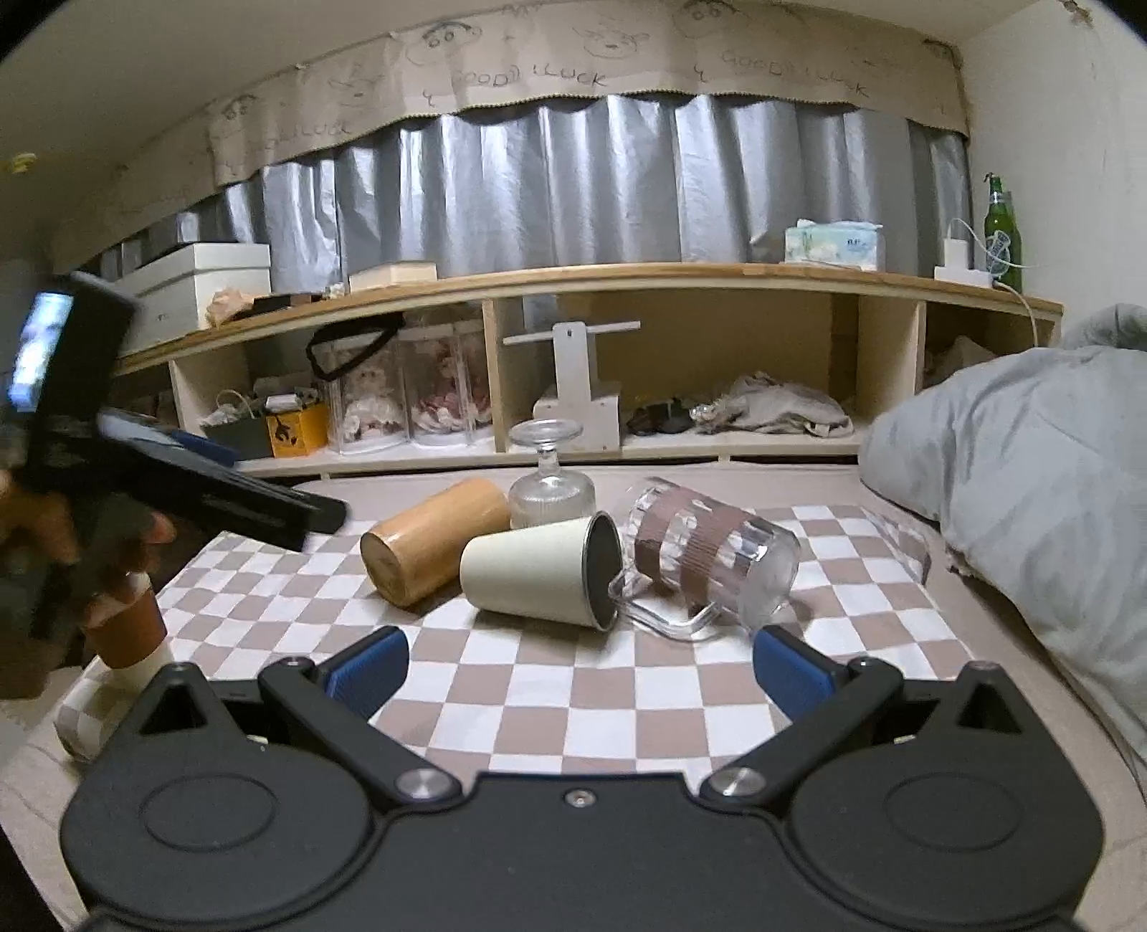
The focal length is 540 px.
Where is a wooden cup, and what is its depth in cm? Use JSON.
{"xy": [412, 551], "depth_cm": 39.6}
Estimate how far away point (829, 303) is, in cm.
95.7
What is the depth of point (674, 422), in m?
0.90
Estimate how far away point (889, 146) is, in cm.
83.5
